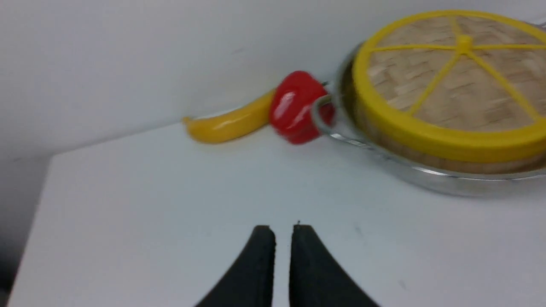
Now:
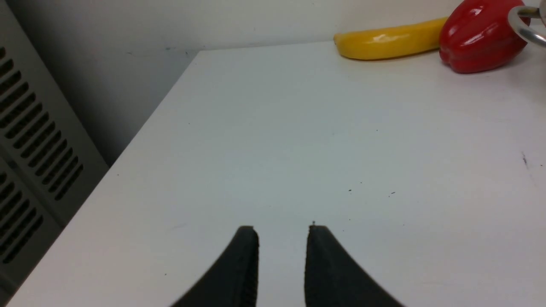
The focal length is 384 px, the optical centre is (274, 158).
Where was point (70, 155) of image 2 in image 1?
out of view
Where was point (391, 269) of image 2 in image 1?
out of view
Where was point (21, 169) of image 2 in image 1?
out of view
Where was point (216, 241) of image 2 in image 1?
out of view
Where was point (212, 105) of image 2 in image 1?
[81, 228]
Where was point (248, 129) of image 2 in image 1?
[123, 251]
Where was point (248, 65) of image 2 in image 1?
[108, 168]
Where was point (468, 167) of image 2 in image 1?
hidden
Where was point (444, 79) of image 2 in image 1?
[283, 153]
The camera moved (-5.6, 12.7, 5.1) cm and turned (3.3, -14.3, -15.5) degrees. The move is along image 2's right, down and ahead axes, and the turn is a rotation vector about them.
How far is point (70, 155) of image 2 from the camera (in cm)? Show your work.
Same point in image 1: out of view, so can't triangulate
Estimated depth ≈ 55.4 cm
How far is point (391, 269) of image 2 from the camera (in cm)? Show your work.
Same point in image 1: out of view, so can't triangulate
Estimated depth ≈ 26.0 cm
